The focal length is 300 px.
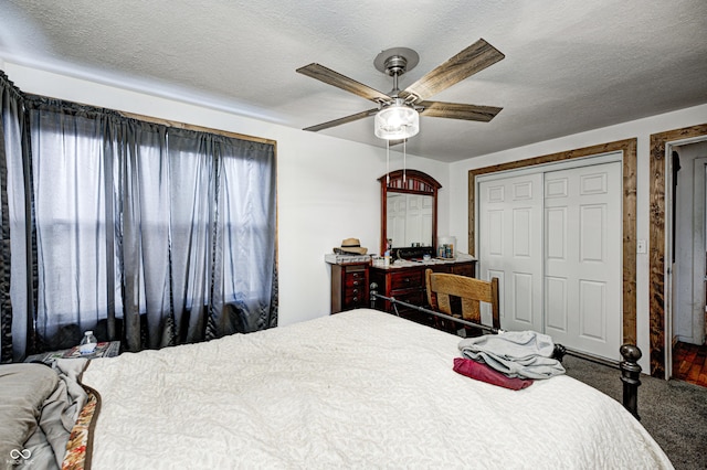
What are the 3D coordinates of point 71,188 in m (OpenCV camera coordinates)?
(-1.97, -0.33, 2.12)

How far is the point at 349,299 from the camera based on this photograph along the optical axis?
10.6 ft

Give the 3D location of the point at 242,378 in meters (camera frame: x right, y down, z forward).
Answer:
(-0.50, 0.64, 1.36)

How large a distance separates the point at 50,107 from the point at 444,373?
2.94 meters

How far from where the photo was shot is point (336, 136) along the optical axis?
137 inches

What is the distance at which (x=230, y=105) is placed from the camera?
268 cm

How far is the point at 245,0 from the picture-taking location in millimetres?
1437

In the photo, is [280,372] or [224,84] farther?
[224,84]

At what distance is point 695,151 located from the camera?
3684mm

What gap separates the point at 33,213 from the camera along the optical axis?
6.51ft

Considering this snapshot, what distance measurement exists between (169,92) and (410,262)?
2976mm

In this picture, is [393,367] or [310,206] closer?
[393,367]

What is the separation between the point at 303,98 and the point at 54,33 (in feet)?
4.88

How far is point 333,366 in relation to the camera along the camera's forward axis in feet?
4.79

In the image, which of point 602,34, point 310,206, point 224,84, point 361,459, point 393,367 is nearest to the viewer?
point 361,459

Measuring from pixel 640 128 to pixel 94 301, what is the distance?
4.94 meters

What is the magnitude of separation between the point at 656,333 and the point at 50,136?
5172 mm

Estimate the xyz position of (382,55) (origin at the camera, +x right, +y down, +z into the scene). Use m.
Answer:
(0.18, -1.08, 1.82)

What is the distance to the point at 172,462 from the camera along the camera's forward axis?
2.74 ft

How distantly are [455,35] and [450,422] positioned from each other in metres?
1.87

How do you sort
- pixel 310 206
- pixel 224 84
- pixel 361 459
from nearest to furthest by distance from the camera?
pixel 361 459 → pixel 224 84 → pixel 310 206

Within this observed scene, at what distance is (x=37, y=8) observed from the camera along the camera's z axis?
1494mm
